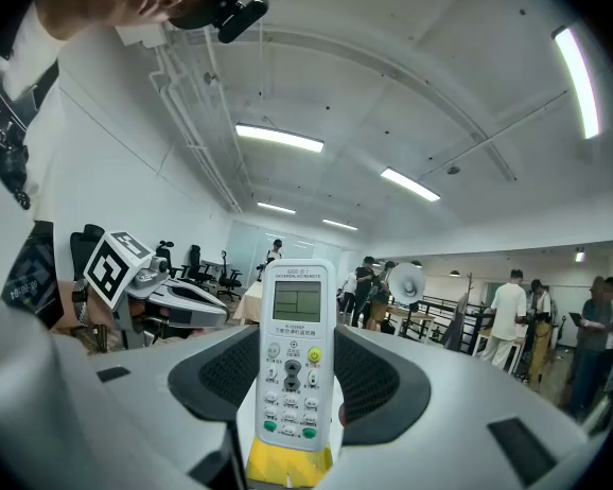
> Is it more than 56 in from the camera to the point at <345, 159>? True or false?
True.
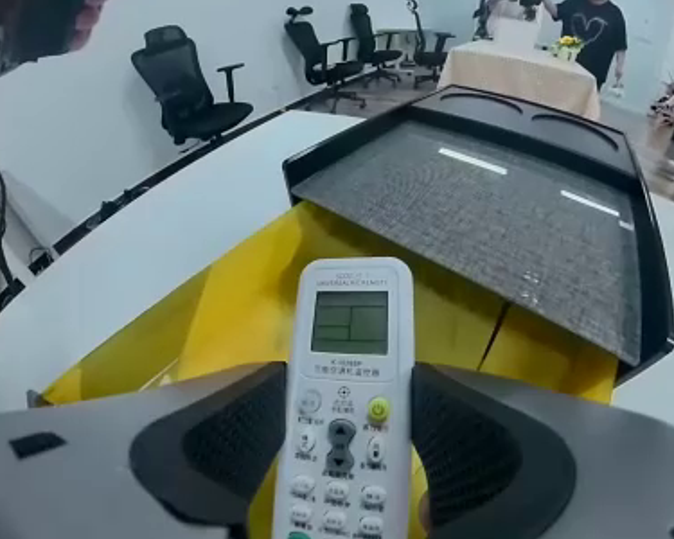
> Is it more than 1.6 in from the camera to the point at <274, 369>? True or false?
True.
